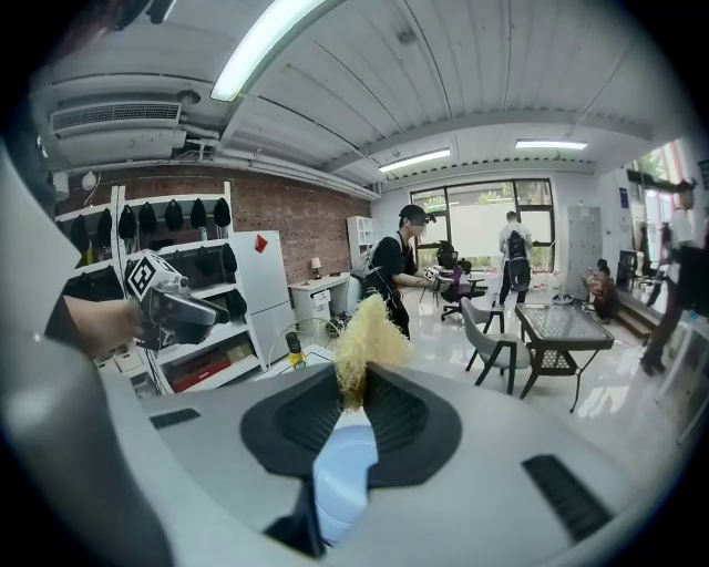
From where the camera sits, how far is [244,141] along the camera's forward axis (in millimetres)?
1635

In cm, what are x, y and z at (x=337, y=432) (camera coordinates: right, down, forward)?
(-3.9, 37.8, 33.4)

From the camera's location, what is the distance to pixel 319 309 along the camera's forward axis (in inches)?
96.82

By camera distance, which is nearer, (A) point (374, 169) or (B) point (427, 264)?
(A) point (374, 169)

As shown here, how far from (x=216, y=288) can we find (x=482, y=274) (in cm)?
466.1

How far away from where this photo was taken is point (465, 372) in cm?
131.3

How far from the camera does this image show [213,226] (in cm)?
164.5

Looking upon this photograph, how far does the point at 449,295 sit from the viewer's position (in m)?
2.158

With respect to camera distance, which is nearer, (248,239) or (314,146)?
(248,239)

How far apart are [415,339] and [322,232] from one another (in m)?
2.534

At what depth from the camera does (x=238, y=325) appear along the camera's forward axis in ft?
4.971

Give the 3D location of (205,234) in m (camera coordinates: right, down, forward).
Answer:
(-1.665, -0.538, 1.489)

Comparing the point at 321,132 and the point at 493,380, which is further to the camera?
the point at 321,132

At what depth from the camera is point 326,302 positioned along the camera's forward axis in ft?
8.297

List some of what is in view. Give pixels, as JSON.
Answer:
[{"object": "plate", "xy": [345, 482]}, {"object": "sponge", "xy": [366, 338]}]

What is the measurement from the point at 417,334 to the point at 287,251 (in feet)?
7.729

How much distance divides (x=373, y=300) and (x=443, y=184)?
4.729 m

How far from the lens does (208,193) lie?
1.579m
